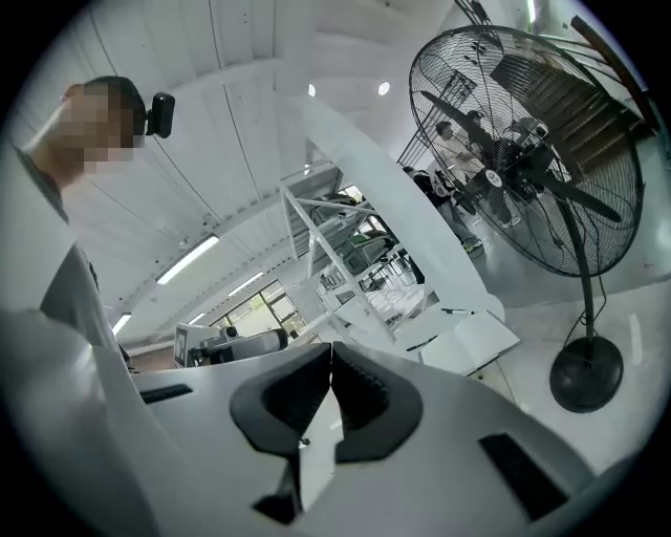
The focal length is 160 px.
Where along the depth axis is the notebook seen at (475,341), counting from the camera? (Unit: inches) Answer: About 14.5 in from the camera.
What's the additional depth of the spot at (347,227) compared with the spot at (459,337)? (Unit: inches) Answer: I'd say 42.6 in.
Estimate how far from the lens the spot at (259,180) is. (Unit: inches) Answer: The camera is 81.6 in from the spot at (259,180).
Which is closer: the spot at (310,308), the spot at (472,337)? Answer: The spot at (472,337), I think.
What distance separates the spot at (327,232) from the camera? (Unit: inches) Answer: Estimated at 50.7 in.
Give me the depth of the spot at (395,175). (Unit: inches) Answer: Maybe 36.7 in.
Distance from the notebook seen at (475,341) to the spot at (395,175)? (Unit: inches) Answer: About 39.4 in, straight-line.
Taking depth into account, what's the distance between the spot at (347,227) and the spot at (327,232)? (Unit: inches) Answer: Looks like 12.0 in.
